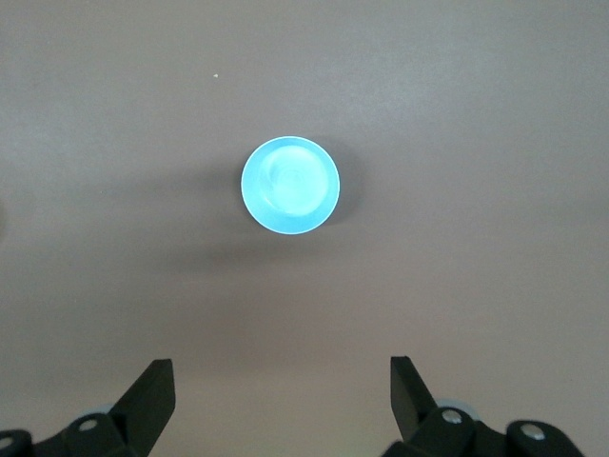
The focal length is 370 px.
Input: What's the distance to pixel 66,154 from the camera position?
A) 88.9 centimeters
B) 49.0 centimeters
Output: B)
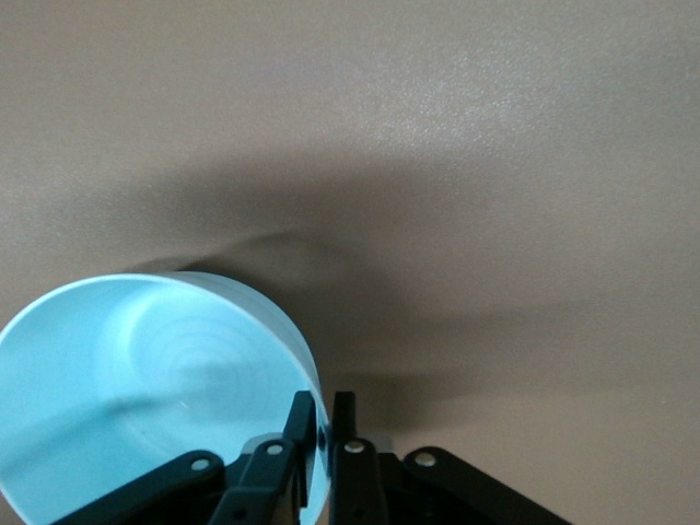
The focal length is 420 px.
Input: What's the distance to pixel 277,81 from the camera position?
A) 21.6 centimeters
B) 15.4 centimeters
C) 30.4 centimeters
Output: B)
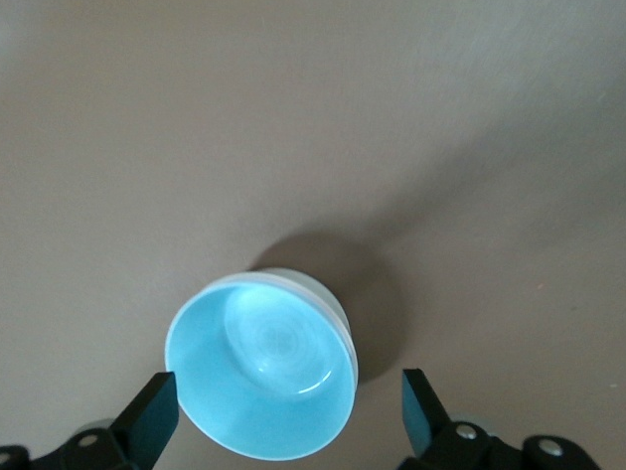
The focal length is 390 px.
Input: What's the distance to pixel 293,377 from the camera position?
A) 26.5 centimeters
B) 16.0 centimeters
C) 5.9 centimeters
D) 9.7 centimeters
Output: A)
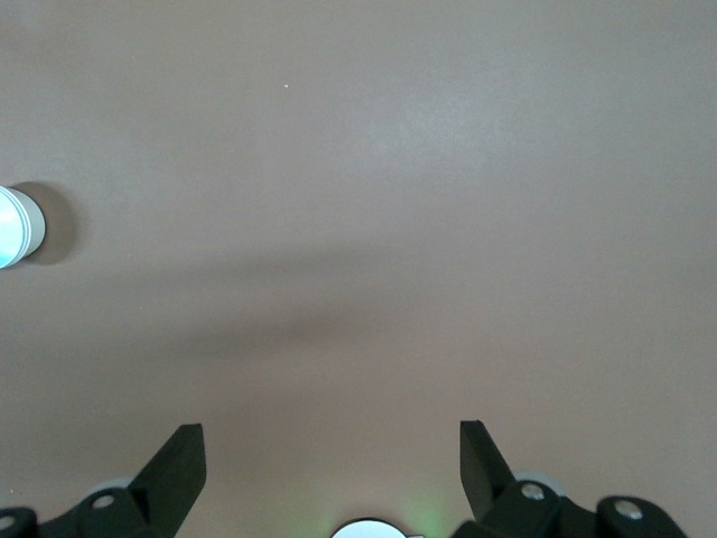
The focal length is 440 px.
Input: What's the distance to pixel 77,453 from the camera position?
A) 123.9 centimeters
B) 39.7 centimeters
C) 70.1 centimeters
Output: C)
